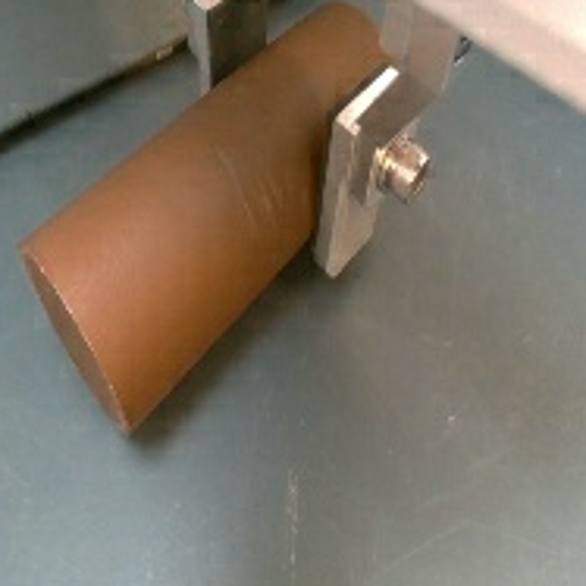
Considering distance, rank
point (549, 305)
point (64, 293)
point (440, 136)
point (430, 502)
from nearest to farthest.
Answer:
point (64, 293) < point (430, 502) < point (549, 305) < point (440, 136)

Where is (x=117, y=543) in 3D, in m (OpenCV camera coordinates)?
(-0.041, 0.043, 0.110)

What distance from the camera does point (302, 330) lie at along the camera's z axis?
0.461ft

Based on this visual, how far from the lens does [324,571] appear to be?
112 mm

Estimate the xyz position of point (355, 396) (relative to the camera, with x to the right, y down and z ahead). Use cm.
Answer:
(1.6, 2.1, 13.3)

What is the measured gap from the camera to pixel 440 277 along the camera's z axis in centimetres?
15.3

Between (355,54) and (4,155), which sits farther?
(4,155)

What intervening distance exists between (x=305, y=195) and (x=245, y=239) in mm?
20

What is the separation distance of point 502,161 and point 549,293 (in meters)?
0.044

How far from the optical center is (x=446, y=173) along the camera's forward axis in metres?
0.174

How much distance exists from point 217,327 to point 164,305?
1.7 centimetres

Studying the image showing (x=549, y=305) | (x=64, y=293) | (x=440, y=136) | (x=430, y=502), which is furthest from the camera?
(x=440, y=136)

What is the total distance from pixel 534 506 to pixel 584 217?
0.082 m

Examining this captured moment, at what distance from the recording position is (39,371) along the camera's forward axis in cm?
12.9

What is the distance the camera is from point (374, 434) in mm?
128

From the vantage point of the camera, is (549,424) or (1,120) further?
(1,120)

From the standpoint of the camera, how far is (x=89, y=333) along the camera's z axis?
0.091 metres

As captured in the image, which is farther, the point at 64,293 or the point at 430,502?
the point at 430,502

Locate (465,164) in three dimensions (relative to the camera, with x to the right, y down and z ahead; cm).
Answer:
(6.0, -3.4, 17.7)

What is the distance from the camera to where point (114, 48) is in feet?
0.582

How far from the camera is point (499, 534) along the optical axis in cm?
11.9

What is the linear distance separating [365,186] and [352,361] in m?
0.040

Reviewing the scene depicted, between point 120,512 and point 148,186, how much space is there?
0.191 feet
